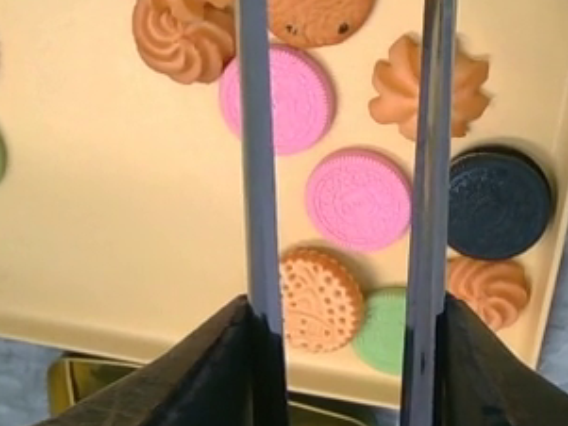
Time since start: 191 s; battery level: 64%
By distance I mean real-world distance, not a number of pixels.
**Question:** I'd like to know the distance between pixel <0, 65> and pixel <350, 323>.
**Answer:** The distance is about 0.181 meters.

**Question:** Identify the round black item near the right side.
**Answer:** It is a dark sandwich-style cookie with an embossed top.

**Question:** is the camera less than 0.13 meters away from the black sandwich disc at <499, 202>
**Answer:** Nope.

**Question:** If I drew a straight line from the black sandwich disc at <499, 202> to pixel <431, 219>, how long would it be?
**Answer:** They're about 0.152 meters apart.

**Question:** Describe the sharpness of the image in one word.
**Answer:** Soft

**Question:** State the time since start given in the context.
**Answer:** The time since start is 191 s.

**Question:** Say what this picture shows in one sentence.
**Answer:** Two gripper fingers reach over a cream-coloured tray holding an assortment of cookies in brown, pink, green and black.

